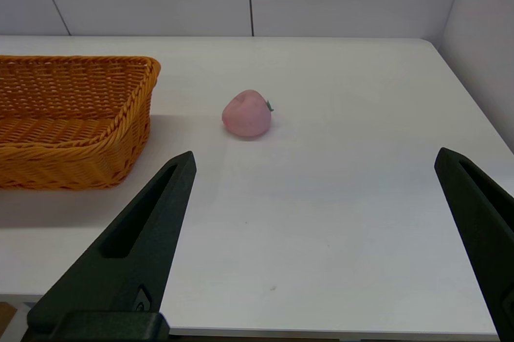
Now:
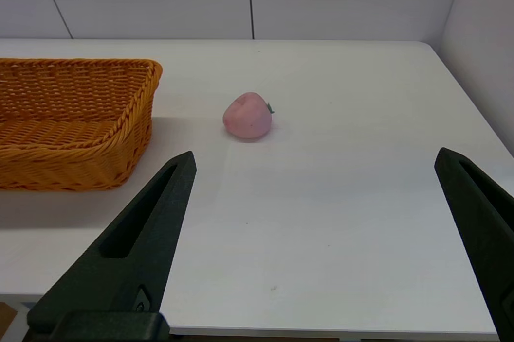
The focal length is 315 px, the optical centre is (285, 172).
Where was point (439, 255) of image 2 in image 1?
[440, 255]
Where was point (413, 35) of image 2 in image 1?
[414, 33]
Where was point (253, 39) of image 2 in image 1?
[252, 36]
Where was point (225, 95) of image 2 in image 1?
[224, 93]
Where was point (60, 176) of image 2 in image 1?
[57, 175]
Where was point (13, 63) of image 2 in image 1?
[10, 60]
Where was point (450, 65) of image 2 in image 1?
[451, 63]
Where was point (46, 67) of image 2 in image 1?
[43, 64]
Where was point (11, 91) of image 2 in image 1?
[8, 89]
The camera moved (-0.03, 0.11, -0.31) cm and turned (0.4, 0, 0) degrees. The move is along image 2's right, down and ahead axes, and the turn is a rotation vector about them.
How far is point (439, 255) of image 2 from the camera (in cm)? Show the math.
Same point in image 1: (440, 255)
Lens distortion: small
Corrected for the turn = (440, 255) rotated by (-0.4, 0, 0) degrees = (440, 257)
Shift in y = 257 - 255 = 2 px, too small to triangulate
Depth by eye ~ 28.6 cm
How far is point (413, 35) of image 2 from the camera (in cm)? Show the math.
Same point in image 1: (414, 33)
Lens distortion: small
Corrected for the turn = (414, 33) rotated by (-0.4, 0, 0) degrees = (414, 36)
Shift in x = 414 - 413 = 1 px, too small to triangulate
Depth by eye ~ 67.3 cm
